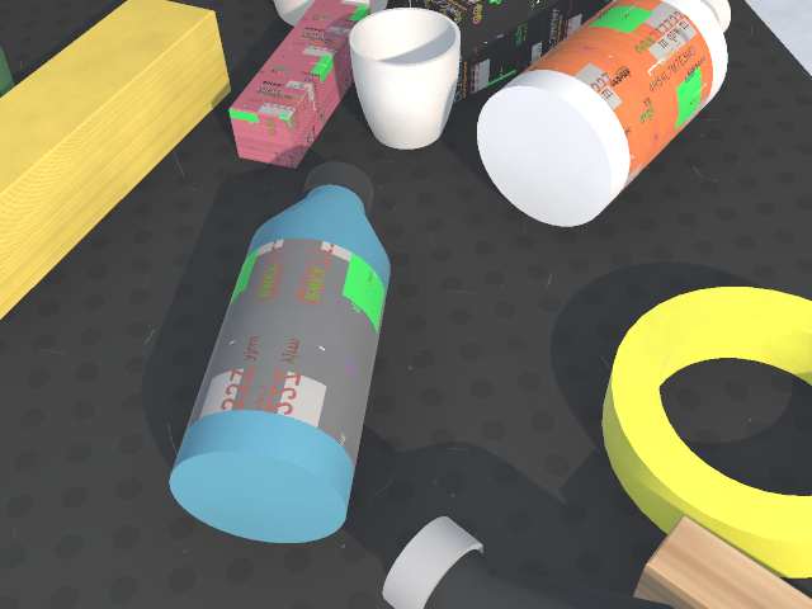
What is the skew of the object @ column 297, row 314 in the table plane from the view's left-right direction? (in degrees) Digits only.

83

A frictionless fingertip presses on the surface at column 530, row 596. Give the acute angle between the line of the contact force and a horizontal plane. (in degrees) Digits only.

60

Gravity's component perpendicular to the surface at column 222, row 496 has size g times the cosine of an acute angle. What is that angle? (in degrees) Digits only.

90

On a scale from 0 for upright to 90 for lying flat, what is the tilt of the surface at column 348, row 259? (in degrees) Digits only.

54

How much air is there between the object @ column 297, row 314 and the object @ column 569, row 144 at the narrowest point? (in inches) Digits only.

2

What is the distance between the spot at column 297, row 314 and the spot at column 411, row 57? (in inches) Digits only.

8

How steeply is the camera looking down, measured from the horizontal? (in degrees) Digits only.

48

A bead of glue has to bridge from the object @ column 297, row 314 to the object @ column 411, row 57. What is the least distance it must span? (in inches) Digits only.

2

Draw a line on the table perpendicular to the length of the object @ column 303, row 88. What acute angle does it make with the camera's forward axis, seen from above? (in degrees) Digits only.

71

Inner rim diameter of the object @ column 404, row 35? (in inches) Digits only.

2

